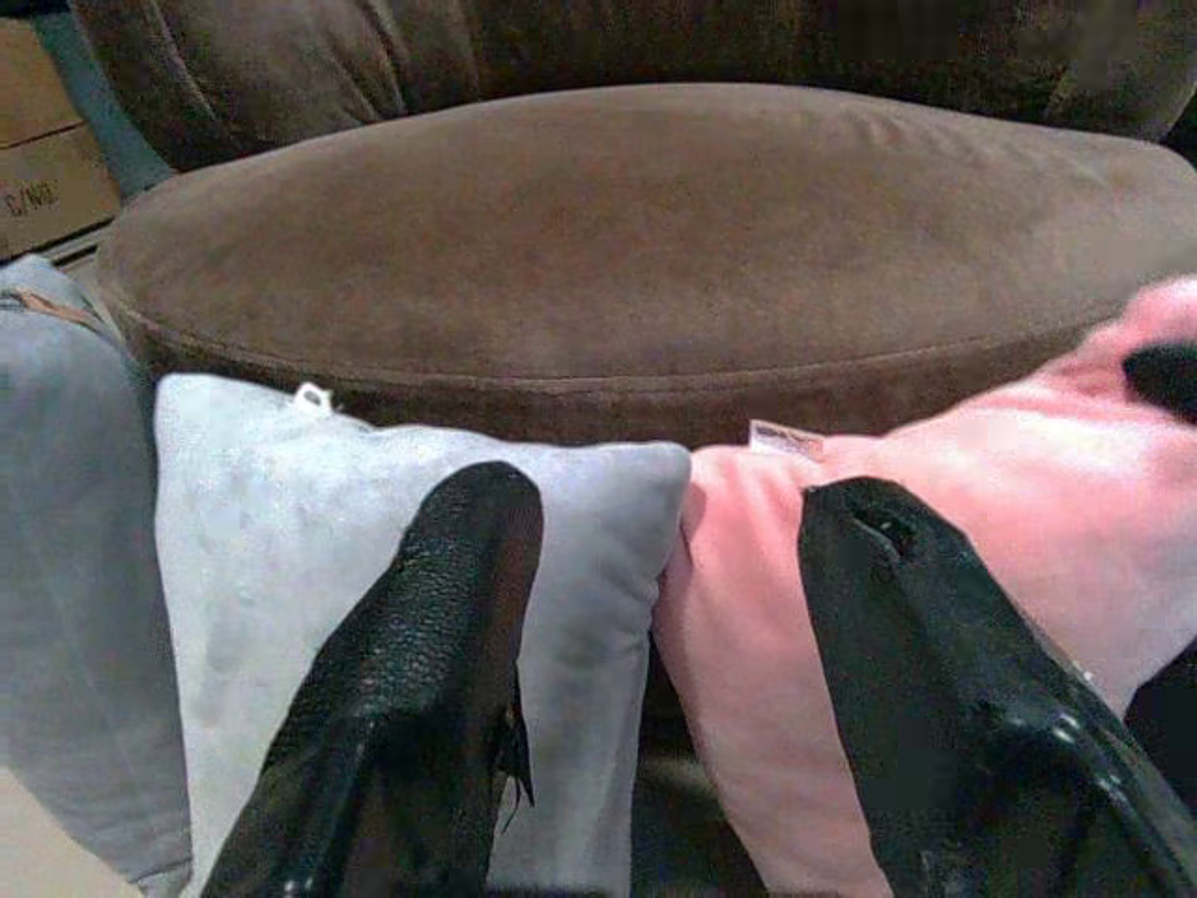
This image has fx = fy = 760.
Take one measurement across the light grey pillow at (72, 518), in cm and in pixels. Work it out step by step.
Actual size ≈ 40.1 cm
Endpoints: (53, 268), (99, 857)
Size in pixels = √((99 - 53)² + (857 - 268)²) = 591 px
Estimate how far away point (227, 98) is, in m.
0.620
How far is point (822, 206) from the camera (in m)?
0.376
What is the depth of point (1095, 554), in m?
0.276
